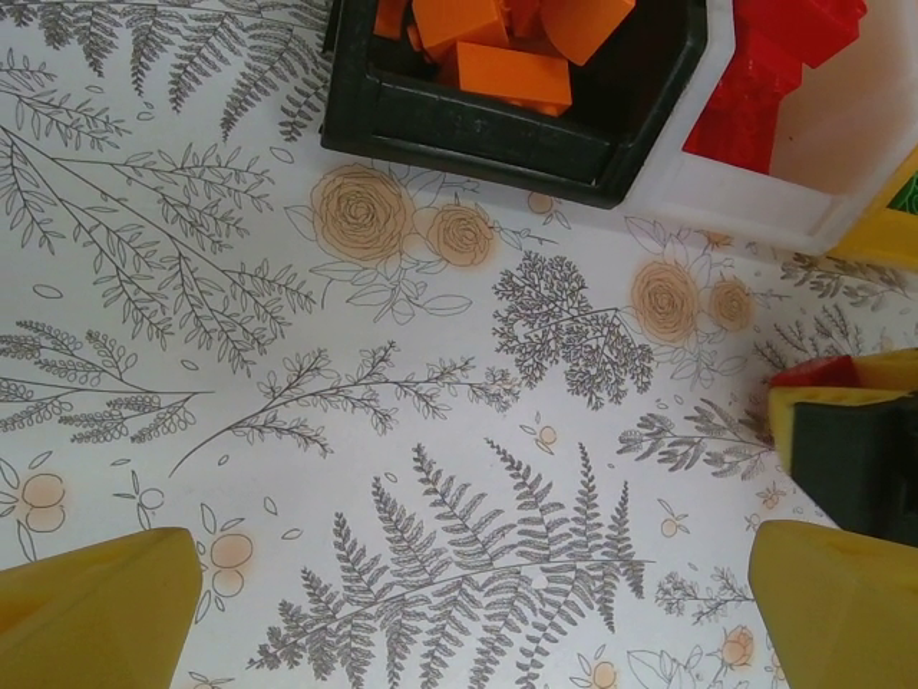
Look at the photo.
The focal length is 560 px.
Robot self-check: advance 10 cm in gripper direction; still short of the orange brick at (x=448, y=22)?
Yes.
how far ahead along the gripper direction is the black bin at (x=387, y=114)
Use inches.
5.2 in.
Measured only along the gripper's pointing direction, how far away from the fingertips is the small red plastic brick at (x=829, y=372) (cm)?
15.5 cm.
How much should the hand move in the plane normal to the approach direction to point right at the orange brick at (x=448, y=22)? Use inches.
Left 0.3 in, up 3.5 in.
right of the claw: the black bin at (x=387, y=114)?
No.
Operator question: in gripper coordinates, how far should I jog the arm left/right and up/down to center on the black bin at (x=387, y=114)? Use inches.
Left 1.1 in, up 2.4 in.
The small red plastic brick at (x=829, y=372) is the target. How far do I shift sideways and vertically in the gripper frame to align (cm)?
Right 16.6 cm, down 5.0 cm.
